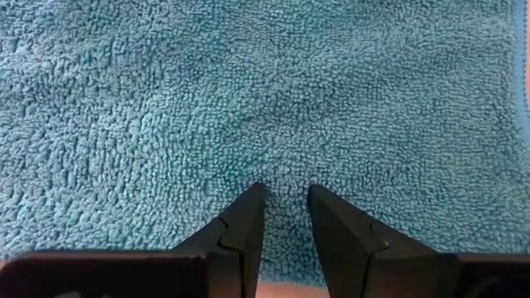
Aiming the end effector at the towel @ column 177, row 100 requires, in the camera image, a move up.
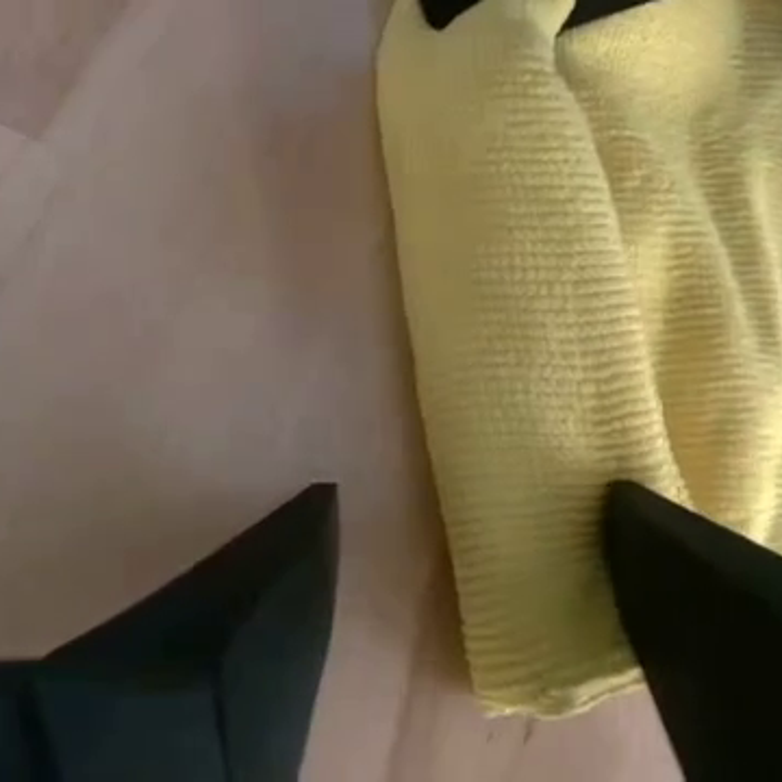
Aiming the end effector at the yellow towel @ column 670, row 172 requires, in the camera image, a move up.
